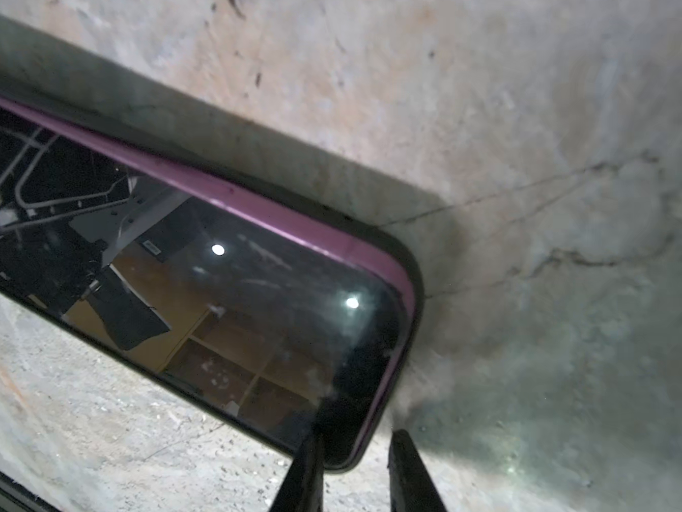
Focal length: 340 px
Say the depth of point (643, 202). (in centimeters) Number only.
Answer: 5.9
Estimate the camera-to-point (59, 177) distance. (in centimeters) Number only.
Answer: 9.1
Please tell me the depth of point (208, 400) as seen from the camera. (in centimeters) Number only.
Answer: 10.6
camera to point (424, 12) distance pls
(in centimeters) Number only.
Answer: 6.0
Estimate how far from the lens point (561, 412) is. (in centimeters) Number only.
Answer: 7.9
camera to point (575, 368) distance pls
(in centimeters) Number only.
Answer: 7.4
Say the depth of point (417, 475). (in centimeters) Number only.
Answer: 7.4
